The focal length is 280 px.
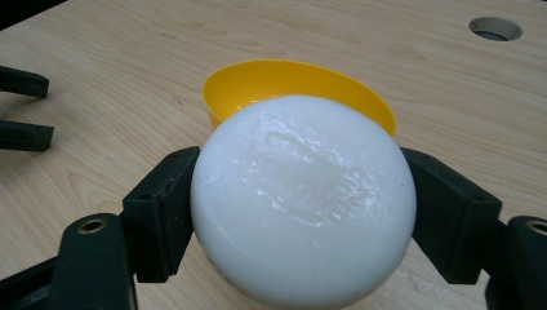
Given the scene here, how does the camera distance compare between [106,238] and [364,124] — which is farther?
[364,124]

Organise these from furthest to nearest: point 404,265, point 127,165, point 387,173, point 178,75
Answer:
point 178,75 > point 127,165 > point 404,265 > point 387,173

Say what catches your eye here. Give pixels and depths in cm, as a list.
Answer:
- white ball [301, 200]: 7.1 cm
- yellow bowl [293, 82]: 20.8 cm

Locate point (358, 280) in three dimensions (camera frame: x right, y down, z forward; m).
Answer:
(0.020, 0.030, 0.067)

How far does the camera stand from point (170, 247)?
71 millimetres

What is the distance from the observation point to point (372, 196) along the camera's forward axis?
7.2 cm

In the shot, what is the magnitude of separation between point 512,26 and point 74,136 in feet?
1.506

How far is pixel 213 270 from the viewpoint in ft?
0.562

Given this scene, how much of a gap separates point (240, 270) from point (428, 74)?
0.886ft

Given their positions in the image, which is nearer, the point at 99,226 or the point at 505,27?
the point at 99,226

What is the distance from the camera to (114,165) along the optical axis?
0.226m

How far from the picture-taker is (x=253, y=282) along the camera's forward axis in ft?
0.221

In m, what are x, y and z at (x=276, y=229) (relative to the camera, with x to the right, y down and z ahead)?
(0.001, 0.018, 0.069)

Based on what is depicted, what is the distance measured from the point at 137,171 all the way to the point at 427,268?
0.212m

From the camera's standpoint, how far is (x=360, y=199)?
0.235 feet

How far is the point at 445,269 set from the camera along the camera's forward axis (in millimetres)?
73

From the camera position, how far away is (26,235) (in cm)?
19.5

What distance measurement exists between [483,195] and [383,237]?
0.026m
